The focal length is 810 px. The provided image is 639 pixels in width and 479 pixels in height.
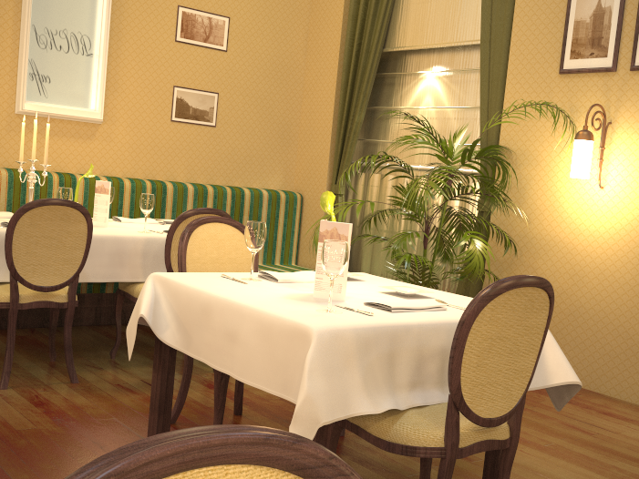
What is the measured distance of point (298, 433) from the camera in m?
2.21

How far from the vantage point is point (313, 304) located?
269cm

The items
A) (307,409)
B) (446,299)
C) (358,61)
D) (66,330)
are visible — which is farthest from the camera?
(358,61)

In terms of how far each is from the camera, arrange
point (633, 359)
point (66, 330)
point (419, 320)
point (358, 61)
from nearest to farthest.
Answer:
1. point (419, 320)
2. point (66, 330)
3. point (633, 359)
4. point (358, 61)

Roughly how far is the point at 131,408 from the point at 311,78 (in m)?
4.34

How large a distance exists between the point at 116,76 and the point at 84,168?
0.76 metres

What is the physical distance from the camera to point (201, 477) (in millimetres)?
689

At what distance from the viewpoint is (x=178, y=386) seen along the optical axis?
4.29 meters

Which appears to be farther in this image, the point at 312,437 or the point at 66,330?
the point at 66,330

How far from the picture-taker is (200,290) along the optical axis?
2.80 m

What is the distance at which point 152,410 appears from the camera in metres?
3.13

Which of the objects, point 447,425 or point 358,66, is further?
point 358,66

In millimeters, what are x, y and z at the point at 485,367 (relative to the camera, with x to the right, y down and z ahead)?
(491, 379, 2394)

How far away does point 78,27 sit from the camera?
6.20 meters

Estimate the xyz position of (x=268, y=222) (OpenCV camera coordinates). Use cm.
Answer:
(-46, -15, 723)

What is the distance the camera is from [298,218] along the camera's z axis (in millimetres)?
7440

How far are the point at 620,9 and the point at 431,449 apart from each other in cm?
368

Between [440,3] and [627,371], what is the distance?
10.4 ft

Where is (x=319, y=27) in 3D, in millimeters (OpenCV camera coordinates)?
(-1, -1926, 7357)

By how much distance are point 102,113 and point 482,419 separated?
4656mm

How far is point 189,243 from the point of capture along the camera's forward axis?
143 inches

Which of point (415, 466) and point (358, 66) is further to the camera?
point (358, 66)

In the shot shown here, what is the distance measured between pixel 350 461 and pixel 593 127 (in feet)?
8.93
